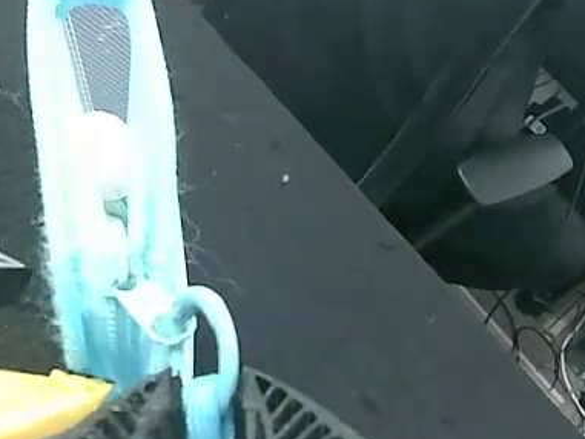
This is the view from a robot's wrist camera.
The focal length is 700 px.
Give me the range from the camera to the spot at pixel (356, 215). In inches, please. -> approx. 19.1 inches
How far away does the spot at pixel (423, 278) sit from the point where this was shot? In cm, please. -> approx. 47.8 centimeters
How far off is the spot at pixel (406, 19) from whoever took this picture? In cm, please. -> approx. 69.0 centimeters
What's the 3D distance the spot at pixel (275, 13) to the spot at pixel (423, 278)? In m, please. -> approx. 0.413 meters
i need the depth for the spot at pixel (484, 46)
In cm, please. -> approx. 66.0 centimeters
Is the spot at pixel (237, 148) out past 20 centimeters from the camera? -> yes
